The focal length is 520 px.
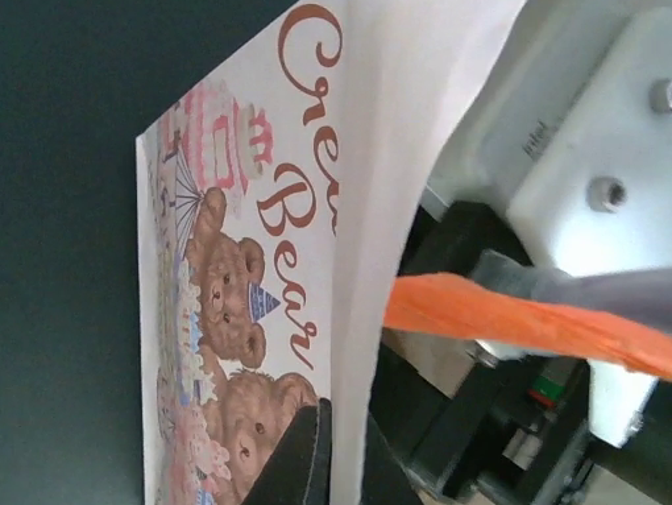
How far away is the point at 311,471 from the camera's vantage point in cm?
6.7

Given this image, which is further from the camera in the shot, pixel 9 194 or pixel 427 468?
pixel 9 194

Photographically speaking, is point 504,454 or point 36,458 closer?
point 504,454

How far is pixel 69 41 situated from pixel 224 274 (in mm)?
182

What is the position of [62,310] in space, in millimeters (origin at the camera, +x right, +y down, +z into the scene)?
(-141, 30, 263)

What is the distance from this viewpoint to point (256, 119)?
0.144 meters

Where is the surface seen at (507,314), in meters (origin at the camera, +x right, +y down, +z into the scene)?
(0.023, 0.008, 0.071)

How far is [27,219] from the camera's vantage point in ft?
0.837

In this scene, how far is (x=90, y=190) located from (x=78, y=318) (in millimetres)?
67

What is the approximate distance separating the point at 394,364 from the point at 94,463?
0.702 feet

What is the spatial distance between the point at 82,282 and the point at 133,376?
0.190 feet

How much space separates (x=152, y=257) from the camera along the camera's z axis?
0.848ft

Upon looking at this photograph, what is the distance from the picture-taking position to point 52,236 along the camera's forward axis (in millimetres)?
261

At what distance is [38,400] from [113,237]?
0.090m

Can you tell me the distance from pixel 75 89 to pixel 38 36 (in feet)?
0.097

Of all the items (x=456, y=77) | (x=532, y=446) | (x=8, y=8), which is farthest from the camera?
(x=8, y=8)

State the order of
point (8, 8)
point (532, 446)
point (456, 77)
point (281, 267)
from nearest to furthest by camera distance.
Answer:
point (456, 77), point (532, 446), point (281, 267), point (8, 8)

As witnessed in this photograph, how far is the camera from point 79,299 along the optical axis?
26.7cm

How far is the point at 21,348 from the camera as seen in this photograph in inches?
9.99

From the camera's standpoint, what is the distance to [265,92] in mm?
139

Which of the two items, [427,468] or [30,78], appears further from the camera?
[30,78]

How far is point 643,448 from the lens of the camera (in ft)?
0.366

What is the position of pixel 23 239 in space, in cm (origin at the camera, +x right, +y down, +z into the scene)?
(-15.7, -0.7, 25.4)
